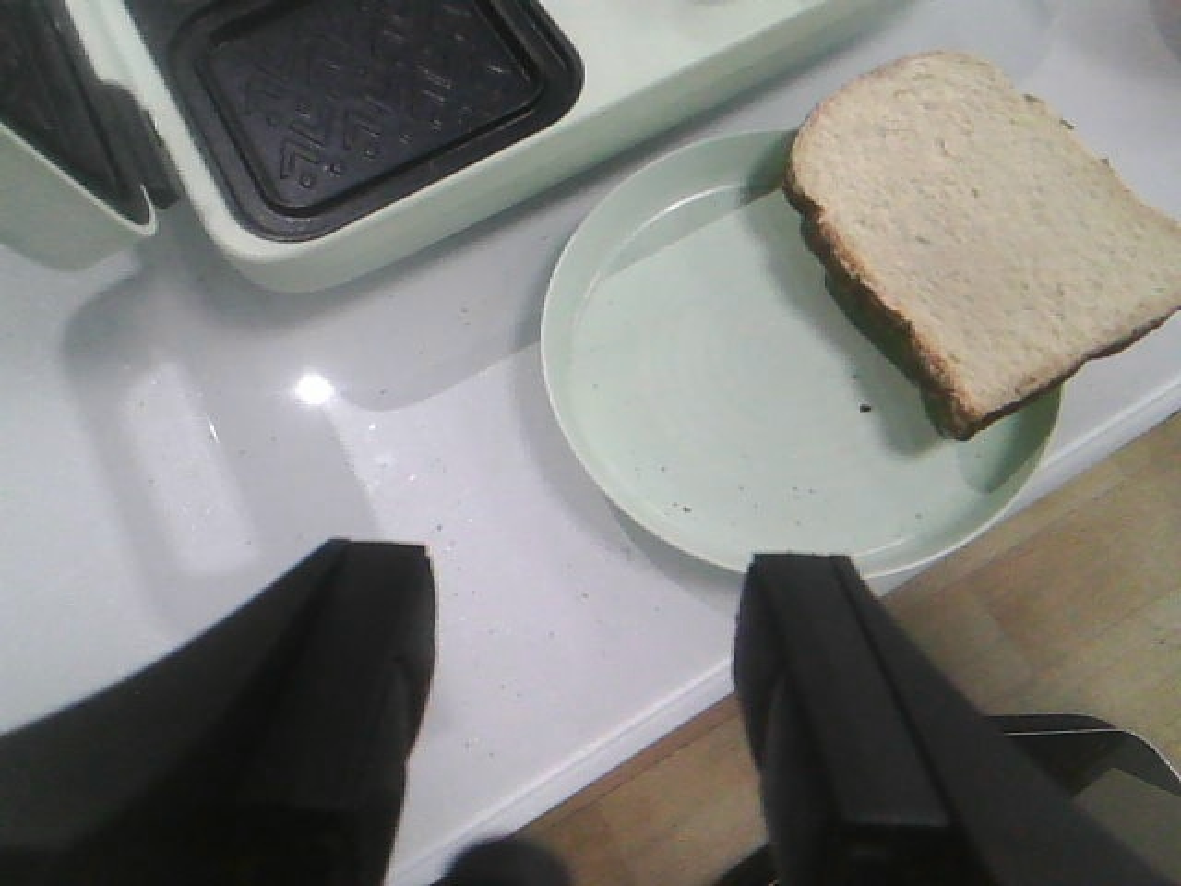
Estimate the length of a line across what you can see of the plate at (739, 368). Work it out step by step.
Physical size ~ 17.8 cm
Edges: (589, 215), (954, 547)
Size in pixels = sqrt((954 - 589)**2 + (547 - 215)**2) = 493 px
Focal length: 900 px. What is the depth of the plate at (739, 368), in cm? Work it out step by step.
Distance from the camera = focal length * physical size / size in pixels = 900 * 17.8 / 493 = 32.5 cm
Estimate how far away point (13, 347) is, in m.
0.368
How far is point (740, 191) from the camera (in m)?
0.372
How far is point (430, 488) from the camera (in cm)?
33.3
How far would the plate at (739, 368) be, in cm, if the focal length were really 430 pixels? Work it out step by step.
Distance from the camera = focal length * physical size / size in pixels = 430 * 17.8 / 493 = 15.5 cm
